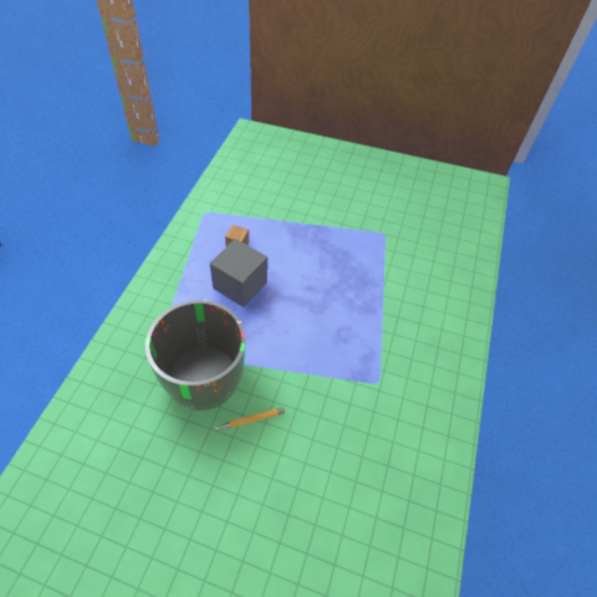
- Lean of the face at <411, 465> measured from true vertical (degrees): 90 degrees
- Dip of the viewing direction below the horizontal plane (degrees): 53 degrees
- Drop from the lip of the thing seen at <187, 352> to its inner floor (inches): 3.7 inches
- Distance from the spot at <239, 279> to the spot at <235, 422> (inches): 8.0 inches
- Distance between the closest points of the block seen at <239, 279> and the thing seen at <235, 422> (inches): 6.9 inches
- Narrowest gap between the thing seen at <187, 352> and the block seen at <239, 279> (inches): 2.8 inches
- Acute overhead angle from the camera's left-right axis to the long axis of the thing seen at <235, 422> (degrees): 18 degrees
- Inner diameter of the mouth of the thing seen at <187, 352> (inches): 4.5 inches
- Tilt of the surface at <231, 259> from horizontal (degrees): 0 degrees
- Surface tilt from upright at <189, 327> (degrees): 7 degrees
